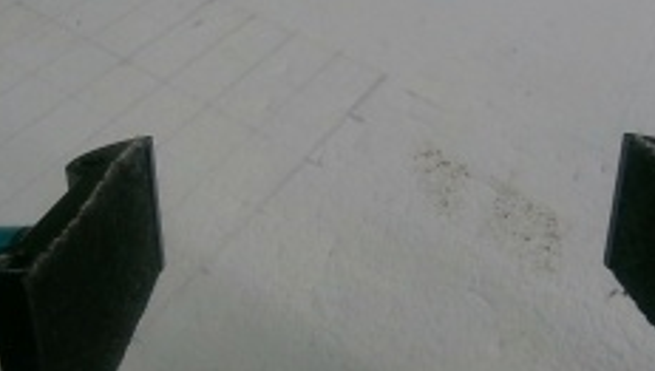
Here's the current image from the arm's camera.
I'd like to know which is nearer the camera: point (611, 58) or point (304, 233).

Point (304, 233) is in front.

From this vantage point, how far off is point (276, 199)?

It's about 175 mm away.

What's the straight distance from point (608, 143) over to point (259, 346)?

About 126 mm apart.

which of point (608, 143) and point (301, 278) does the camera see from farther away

It's point (608, 143).

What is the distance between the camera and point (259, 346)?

Maybe 147 mm.

